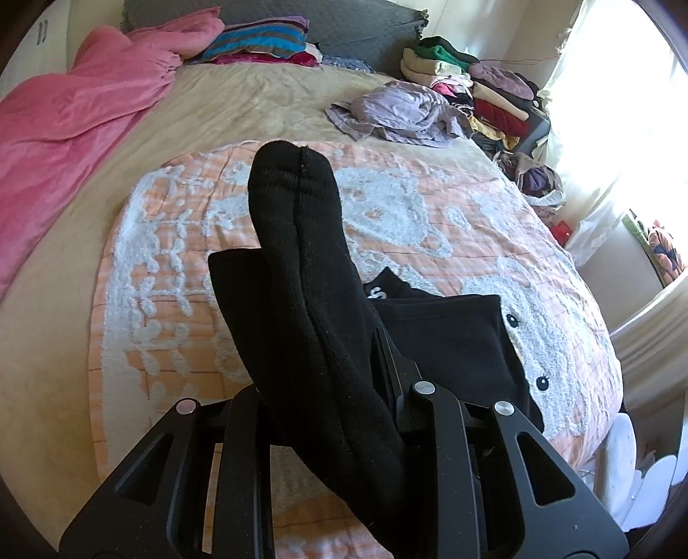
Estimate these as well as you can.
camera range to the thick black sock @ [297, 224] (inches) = 3
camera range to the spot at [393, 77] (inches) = 58
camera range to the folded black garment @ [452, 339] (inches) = 11
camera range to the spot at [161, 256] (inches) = 10
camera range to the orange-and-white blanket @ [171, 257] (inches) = 11
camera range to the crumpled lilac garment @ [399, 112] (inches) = 26
